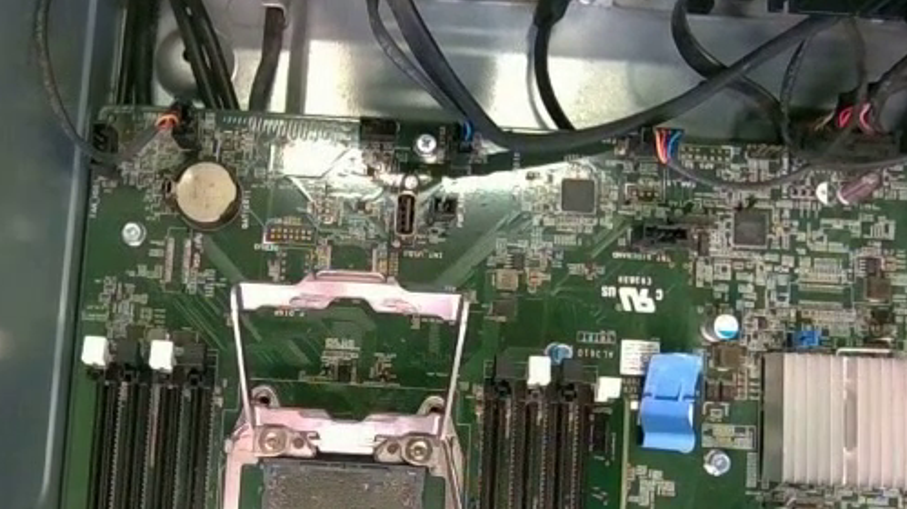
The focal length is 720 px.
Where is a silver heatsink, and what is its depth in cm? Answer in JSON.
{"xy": [840, 411], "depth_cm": 22.4}
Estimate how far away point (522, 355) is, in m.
0.220
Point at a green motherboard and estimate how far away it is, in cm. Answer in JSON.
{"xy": [597, 262], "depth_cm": 23.8}
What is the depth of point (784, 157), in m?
0.241
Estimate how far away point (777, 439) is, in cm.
22.5
